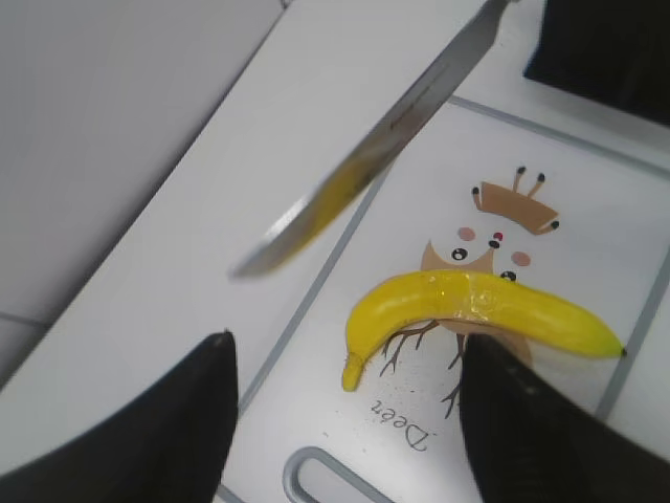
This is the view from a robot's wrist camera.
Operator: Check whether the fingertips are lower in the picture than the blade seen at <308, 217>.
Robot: yes
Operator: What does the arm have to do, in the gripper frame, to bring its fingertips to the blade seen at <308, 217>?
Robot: 3.0 centimetres to the left, 6.6 centimetres down and 31.7 centimetres forward
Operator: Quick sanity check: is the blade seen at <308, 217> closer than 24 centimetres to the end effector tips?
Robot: no
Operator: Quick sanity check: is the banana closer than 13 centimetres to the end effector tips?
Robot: no
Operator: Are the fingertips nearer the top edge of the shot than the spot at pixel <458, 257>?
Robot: no
